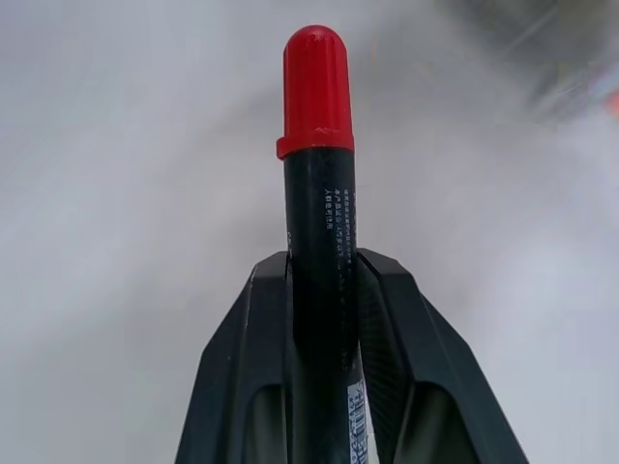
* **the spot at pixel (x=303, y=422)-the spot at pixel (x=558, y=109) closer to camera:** The spot at pixel (x=303, y=422).
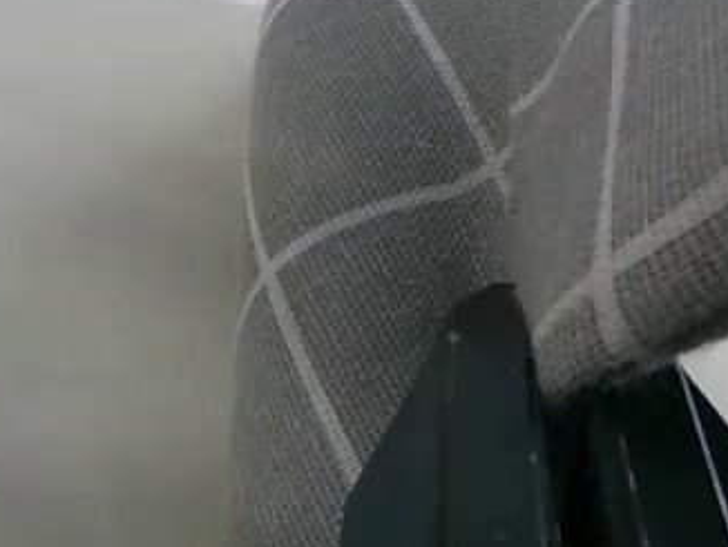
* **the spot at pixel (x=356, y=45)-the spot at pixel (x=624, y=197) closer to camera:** The spot at pixel (x=624, y=197).
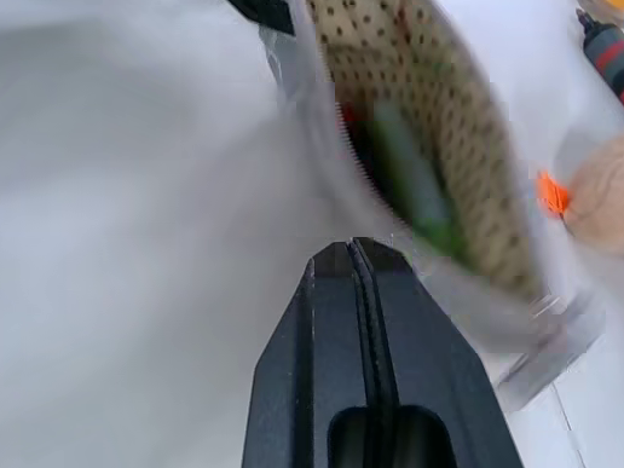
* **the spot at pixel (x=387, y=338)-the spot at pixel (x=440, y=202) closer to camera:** The spot at pixel (x=387, y=338).
